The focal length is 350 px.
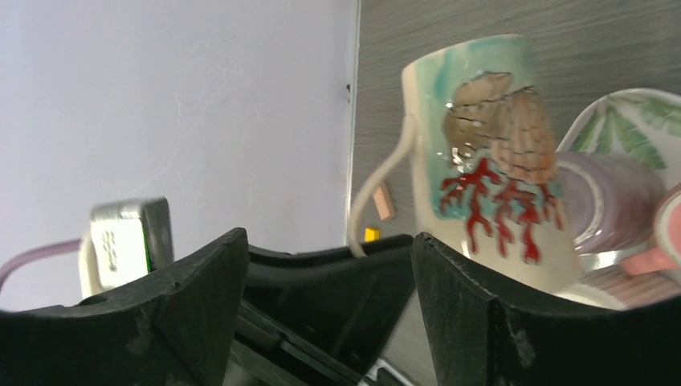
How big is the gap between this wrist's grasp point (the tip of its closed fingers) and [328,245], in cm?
62.6

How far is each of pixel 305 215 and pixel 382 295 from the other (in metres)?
0.542

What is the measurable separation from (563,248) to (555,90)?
23.8 centimetres

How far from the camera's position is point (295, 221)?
717 millimetres

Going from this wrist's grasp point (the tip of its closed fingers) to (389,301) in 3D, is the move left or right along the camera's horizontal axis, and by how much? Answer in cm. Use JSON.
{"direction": "right", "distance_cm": 3.3}

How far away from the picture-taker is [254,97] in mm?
629

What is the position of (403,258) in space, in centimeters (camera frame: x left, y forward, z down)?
(-3.8, 19.6, 3.4)

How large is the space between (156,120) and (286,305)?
491 mm

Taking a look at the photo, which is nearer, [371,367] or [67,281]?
[371,367]

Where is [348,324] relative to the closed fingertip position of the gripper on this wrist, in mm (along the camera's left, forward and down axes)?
(-9, 39, 51)

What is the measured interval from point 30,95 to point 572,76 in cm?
66.0

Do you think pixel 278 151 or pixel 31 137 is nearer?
pixel 31 137

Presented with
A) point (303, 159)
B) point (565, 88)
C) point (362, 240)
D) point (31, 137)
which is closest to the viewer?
point (565, 88)

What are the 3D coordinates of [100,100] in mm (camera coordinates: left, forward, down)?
(348, 508, -142)

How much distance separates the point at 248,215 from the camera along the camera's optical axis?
26.00 inches

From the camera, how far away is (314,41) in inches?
26.54

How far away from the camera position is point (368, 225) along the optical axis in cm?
63.3

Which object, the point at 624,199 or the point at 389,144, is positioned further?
the point at 389,144

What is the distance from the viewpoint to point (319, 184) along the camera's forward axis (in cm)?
73.3

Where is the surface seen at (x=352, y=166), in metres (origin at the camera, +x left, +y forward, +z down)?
(-0.031, 0.673, -0.059)

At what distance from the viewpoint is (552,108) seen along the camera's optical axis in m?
0.355

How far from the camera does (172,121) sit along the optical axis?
0.564m

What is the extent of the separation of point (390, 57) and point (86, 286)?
0.523m

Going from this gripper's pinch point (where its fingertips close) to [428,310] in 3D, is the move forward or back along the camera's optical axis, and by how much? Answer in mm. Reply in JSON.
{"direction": "back", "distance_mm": 25}

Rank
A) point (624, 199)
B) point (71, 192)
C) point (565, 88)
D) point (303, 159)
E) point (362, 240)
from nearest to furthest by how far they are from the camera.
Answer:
point (624, 199) → point (565, 88) → point (71, 192) → point (362, 240) → point (303, 159)

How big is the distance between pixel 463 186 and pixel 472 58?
2.63 inches

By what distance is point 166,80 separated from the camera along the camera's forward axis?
550 millimetres
